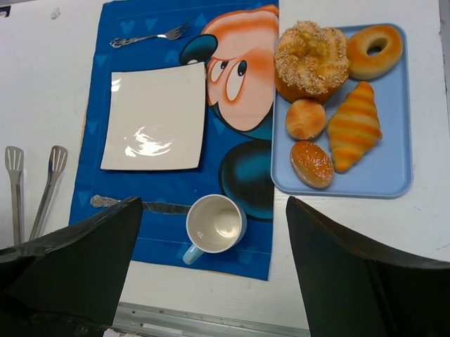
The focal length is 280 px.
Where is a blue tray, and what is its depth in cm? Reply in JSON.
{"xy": [395, 184], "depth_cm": 43.4}
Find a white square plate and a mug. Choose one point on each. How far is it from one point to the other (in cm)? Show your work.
White square plate: pixel (156, 116), depth ≈ 54.8 cm
Mug: pixel (215, 225), depth ≈ 47.3 cm
Gap in the image plane ≈ 23.5 cm
Depth gap = 54.8 − 47.3 = 7.5 cm
Distance = √(gap in the image plane² + depth gap²) = √(23.5² + 7.5²) = 24.7 cm
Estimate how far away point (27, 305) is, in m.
0.065
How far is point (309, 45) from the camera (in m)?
0.428
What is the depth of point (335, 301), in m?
0.085
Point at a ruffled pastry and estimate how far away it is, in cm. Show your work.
Position in the image: (311, 60)
Edge pixels: (310, 97), (312, 21)
Span in the image = √((312 − 310)² + (97 − 21)²) = 76 px
True span ≈ 11.6 cm
Distance from the camera = focal length × true span / span in the image = 280 × 11.6 / 76 = 42.7 cm
